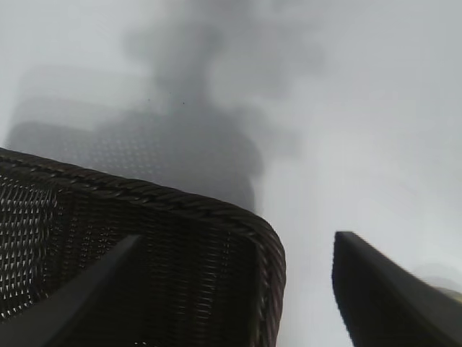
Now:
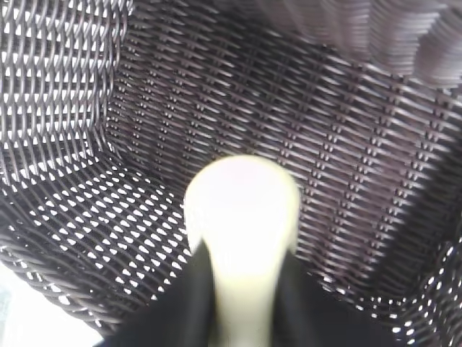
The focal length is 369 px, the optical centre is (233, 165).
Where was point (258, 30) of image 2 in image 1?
[130, 205]
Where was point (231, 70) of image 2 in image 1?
[118, 230]
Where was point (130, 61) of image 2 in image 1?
[56, 235]
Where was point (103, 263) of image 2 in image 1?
out of view
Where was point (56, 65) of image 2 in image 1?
[6, 248]
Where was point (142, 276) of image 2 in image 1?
out of view
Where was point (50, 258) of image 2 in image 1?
out of view
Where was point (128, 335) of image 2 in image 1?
on the gripper
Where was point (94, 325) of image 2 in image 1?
out of view
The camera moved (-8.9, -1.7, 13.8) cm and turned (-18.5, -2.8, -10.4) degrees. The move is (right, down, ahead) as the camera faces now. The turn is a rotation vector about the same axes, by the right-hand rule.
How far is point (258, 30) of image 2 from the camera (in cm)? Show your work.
Match in image 1: (130, 205)
Lens distortion: small
With the camera's turn undone = (130, 205) rotated by (18.5, 2.8, 10.4) degrees = (152, 67)
Disparity in x = 152 - 258 = -106 px
Pixels from centre = 152 - 233 = -81 px
Depth = (focal length · move right - pixels from centre · move ahead) / disparity = (369 · (-8.9) - (-81) · 13.8) / (-106) = (-3284.1 - (-1117.8)) / (-106) = -2166.3 / (-106) = 20.4 cm
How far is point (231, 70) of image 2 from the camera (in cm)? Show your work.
Match in image 1: (118, 230)
Lens distortion: small
With the camera's turn undone = (118, 230) rotated by (18.5, 2.8, 10.4) degrees = (138, 90)
Disparity in x = 138 - 231 = -93 px
Pixels from centre = 138 - 233 = -95 px
Depth = (focal length · move right - pixels from centre · move ahead) / disparity = (369 · (-8.9) - (-95) · 13.8) / (-93) = (-3284.1 - (-1311)) / (-93) = -1973.1 / (-93) = 21.2 cm
